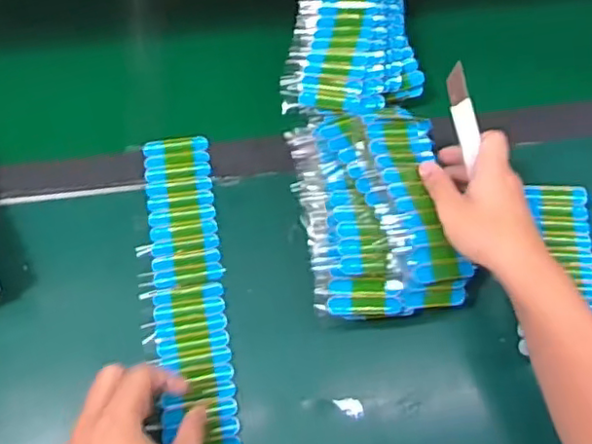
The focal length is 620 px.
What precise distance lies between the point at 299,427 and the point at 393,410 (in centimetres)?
8.3

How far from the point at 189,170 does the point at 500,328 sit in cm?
33.4

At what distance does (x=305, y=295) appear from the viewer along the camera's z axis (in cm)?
56.9

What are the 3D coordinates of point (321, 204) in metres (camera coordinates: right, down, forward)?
(0.023, -0.015, 0.560)

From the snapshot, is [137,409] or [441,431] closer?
[137,409]

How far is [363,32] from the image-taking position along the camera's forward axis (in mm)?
622

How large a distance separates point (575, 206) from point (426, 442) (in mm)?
259

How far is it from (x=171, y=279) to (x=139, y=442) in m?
0.177

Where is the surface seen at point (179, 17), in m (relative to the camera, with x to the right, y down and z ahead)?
(-0.230, -0.406, 1.242)

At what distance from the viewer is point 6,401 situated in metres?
0.546

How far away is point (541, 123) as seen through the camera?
2.510 feet

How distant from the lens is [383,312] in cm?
52.2

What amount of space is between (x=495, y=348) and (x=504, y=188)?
0.154 meters

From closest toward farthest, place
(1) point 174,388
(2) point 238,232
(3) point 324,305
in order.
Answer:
1. (1) point 174,388
2. (3) point 324,305
3. (2) point 238,232

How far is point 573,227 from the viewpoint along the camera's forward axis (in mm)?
567

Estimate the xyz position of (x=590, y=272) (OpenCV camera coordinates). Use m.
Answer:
(0.264, 0.045, 0.546)

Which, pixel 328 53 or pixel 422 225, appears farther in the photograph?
pixel 328 53

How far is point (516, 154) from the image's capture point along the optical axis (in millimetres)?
637

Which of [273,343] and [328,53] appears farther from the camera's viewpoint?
[328,53]

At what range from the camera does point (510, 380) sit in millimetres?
541

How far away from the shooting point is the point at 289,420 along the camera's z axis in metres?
0.529

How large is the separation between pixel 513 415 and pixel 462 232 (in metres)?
0.175

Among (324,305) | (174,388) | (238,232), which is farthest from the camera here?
(238,232)
